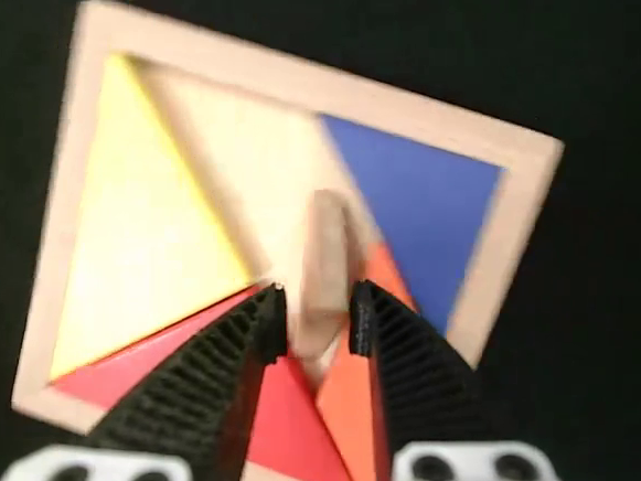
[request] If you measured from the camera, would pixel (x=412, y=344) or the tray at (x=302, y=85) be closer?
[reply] pixel (x=412, y=344)
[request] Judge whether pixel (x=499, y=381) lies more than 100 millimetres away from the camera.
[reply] yes
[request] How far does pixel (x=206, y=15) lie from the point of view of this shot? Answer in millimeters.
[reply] 133 millimetres
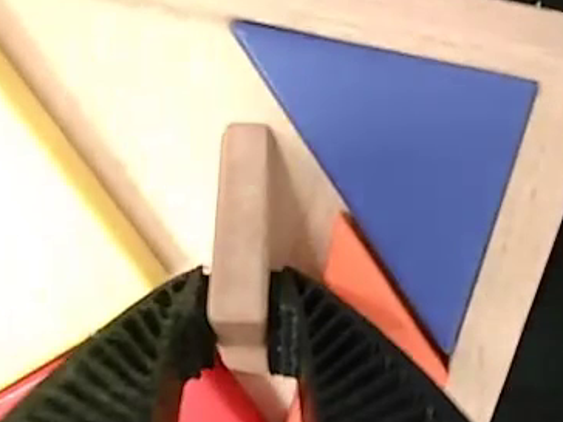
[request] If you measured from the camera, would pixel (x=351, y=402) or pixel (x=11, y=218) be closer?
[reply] pixel (x=351, y=402)
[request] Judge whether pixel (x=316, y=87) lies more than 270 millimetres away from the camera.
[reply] no
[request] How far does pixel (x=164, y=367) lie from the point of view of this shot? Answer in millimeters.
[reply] 103 millimetres
